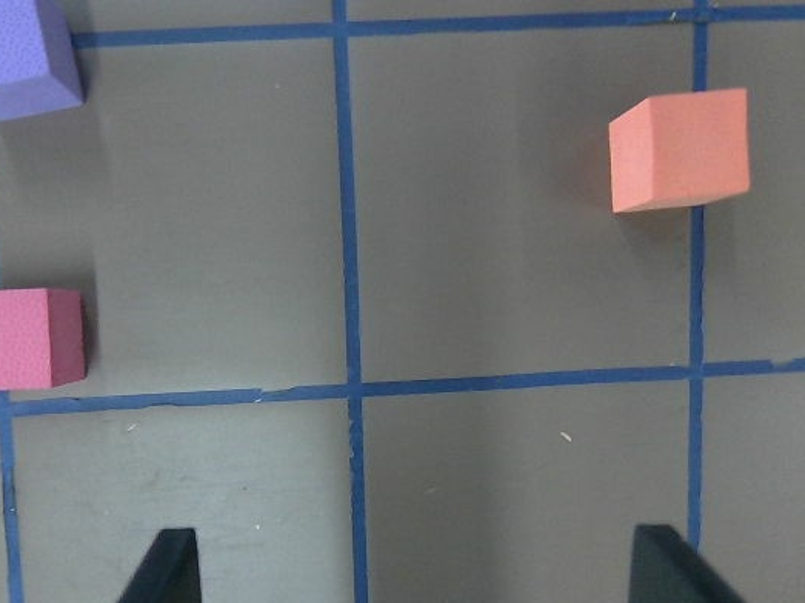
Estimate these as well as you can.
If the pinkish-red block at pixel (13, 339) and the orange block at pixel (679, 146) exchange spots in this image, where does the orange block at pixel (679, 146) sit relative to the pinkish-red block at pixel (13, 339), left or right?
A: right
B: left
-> B: left
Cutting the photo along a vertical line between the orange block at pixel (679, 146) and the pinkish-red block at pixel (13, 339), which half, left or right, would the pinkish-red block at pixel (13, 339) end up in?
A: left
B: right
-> A: left
